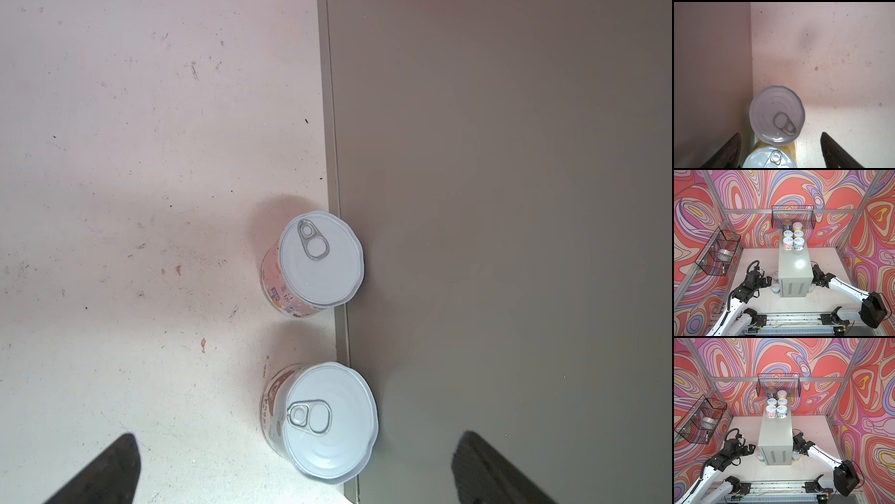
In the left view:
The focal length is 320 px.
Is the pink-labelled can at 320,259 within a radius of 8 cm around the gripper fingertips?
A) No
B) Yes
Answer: A
